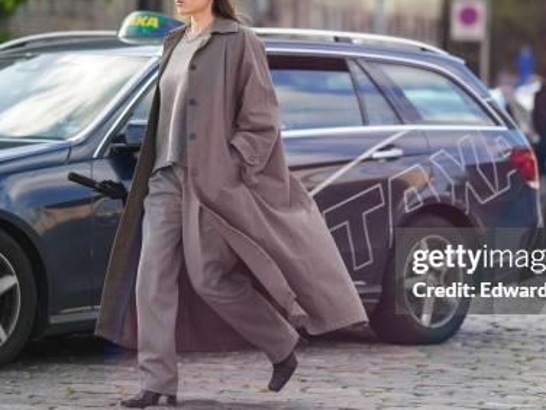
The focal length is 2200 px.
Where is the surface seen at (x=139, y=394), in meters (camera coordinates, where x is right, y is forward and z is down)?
(-0.54, 8.93, 0.77)

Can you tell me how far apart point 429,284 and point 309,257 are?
2.70 metres

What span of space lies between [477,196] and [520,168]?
45 centimetres

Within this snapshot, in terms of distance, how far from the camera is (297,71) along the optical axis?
456 inches

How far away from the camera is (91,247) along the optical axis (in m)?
10.2

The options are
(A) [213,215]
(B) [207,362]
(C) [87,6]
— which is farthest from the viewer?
(C) [87,6]

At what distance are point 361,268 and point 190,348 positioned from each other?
2375 millimetres

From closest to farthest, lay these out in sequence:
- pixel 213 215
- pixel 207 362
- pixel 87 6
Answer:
pixel 213 215 < pixel 207 362 < pixel 87 6

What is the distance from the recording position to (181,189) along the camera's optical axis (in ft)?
29.2

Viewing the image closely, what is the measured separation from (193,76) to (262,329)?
3.53 feet

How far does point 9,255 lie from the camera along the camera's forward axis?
9.90 meters

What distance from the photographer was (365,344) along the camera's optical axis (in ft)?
38.4

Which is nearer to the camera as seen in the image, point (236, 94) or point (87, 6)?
point (236, 94)

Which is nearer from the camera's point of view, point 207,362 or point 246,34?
point 246,34

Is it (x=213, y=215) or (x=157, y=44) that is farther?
(x=157, y=44)

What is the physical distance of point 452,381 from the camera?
10.2m

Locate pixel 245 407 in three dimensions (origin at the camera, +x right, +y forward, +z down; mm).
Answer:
(-114, 9111, 840)

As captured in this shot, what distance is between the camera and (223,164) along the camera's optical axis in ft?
29.0

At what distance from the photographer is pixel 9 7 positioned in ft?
62.5

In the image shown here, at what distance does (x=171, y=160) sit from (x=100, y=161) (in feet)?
4.97

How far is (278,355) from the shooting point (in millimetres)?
9074

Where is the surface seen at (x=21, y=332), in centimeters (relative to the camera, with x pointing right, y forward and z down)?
(-114, 999, 58)

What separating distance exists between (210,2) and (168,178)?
0.75m
